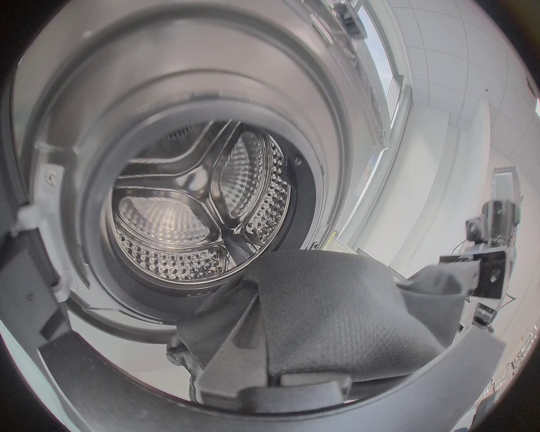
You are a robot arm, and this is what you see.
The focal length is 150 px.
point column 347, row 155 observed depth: 0.211 m.
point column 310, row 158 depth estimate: 0.167 m.
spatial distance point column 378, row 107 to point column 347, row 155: 0.120 m.
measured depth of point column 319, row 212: 0.245 m.
